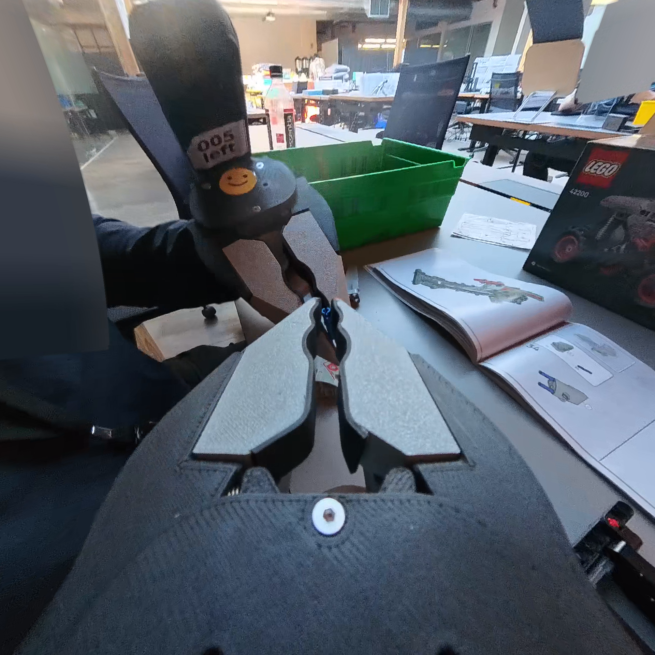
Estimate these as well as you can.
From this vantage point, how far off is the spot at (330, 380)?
From where the picture was taken, the spot at (330, 380) is about 220 mm away.
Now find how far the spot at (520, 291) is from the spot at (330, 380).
The estimated distance from the spot at (520, 291) to the spot at (330, 380) is 220 mm.
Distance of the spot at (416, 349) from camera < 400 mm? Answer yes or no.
Yes.
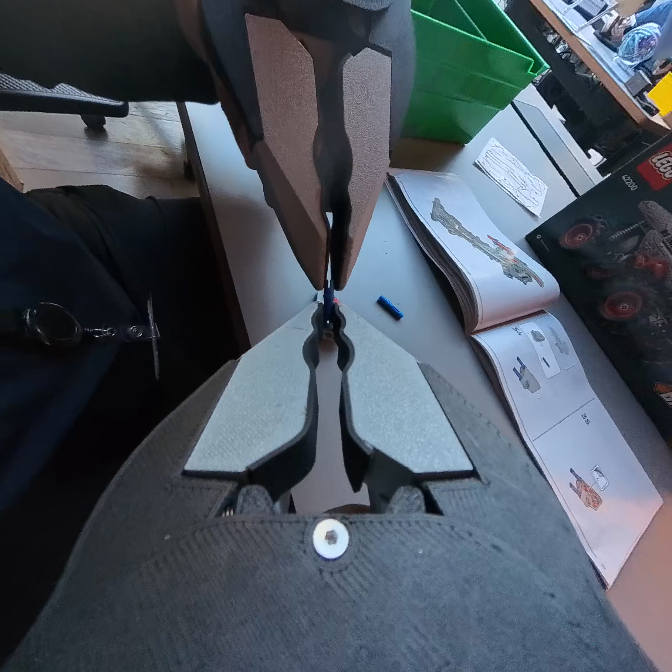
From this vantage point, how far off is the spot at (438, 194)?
From where the picture was taken, the spot at (438, 194) is about 324 mm away.
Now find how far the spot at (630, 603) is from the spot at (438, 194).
The estimated distance from the spot at (630, 603) to the spot at (438, 194) is 370 mm.
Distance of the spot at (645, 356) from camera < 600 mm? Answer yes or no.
Yes.
